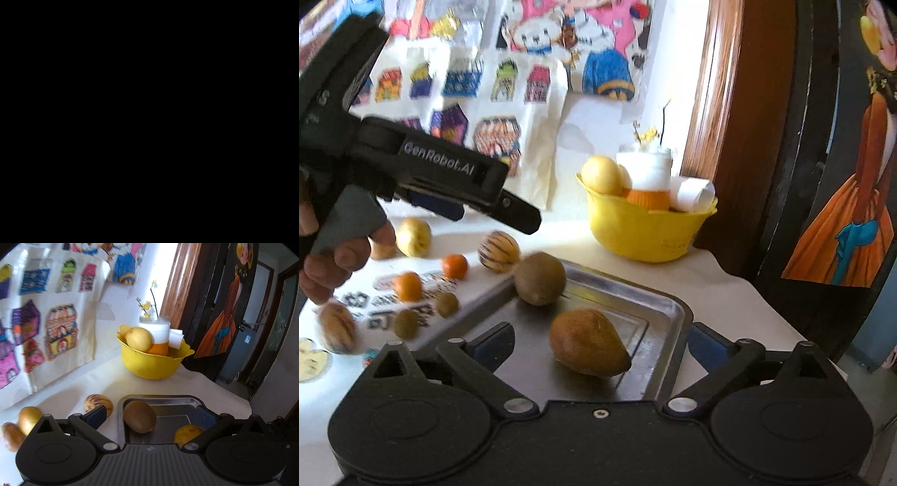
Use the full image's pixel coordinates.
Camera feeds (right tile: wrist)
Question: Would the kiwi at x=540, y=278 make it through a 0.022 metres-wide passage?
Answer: Nope

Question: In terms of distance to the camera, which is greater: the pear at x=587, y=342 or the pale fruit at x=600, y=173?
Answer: pale fruit

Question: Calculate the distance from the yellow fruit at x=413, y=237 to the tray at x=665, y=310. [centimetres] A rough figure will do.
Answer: 32

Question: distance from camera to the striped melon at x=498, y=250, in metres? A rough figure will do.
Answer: 0.31

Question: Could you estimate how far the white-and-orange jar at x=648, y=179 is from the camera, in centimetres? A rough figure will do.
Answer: 37

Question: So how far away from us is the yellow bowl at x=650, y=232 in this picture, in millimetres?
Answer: 352

